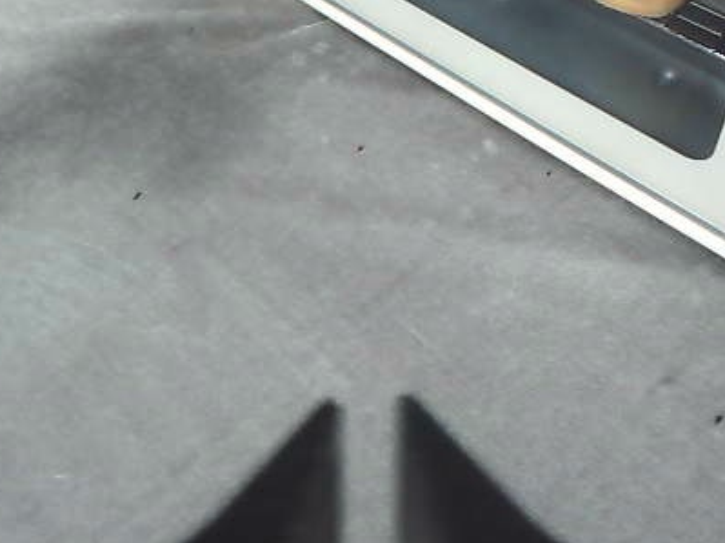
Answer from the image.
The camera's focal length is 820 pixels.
Q1. Does pixel <97, 365> lie farther from the camera than pixel <598, 476>?
A1. yep

Q2. For this image, determine the depth of pixel <46, 115>. Answer in a sentence.
A2. Relative to the camera, pixel <46, 115> sits at a depth of 47.8 centimeters.

Q3. Along the viewing direction, how far away is pixel <585, 434>? Answer in a sentence.
A3. The camera depth at pixel <585, 434> is 34.4 centimeters.

Q4. Seen from the camera, which is farther off, pixel <64, 344> or pixel <555, 424>? Answer in a sentence.
A4. From the camera's viewpoint, the farther of pixel <64, 344> and pixel <555, 424> is pixel <64, 344>.

